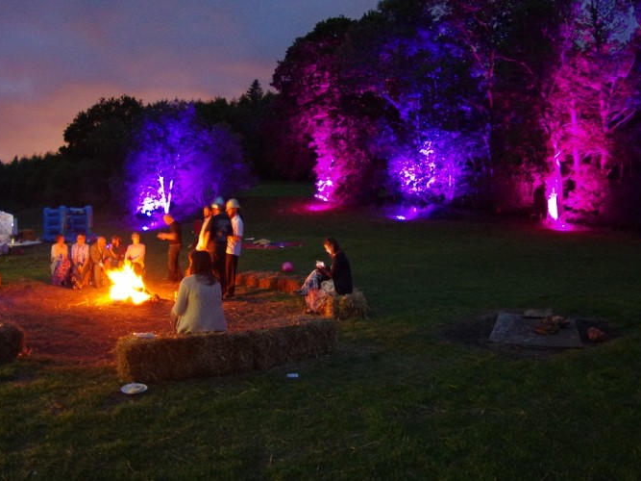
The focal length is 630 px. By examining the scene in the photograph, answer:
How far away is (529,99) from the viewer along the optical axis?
3018cm

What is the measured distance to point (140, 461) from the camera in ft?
14.8

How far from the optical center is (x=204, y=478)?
4242 mm

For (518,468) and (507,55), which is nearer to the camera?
(518,468)

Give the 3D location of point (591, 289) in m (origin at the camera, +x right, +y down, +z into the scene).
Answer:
(5.75, 1.03, 13.21)

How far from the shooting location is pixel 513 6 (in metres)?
31.2

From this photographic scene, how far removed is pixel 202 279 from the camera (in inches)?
292

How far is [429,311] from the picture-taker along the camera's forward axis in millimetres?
10615

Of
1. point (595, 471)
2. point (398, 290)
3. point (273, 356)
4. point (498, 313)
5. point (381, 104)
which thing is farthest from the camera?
point (381, 104)

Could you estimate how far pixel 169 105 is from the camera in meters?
39.8

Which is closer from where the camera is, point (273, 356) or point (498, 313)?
point (273, 356)

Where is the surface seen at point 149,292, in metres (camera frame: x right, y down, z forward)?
(-3.31, 1.01, 12.17)

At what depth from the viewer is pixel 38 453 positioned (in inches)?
182

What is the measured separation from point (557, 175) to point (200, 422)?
2787 cm

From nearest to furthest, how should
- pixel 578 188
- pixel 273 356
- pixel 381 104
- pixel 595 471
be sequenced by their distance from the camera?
pixel 595 471, pixel 273 356, pixel 578 188, pixel 381 104

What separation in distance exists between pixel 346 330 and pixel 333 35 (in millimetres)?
36224

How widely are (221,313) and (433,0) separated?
95.8ft

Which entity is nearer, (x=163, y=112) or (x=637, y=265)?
(x=637, y=265)

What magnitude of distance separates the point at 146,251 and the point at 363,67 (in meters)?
16.3

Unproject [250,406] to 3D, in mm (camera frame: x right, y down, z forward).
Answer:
(-642, 1518, 5748)

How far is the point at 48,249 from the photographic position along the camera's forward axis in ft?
86.7

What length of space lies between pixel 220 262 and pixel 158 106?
3122cm

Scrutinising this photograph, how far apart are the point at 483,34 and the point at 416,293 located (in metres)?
23.4
